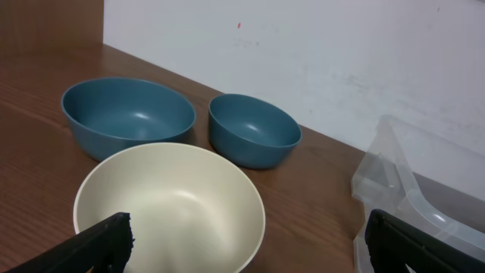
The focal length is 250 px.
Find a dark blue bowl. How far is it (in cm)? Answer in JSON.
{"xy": [255, 133], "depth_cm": 50.1}
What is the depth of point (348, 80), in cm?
55.2
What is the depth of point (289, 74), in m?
0.582
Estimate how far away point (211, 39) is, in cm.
59.6
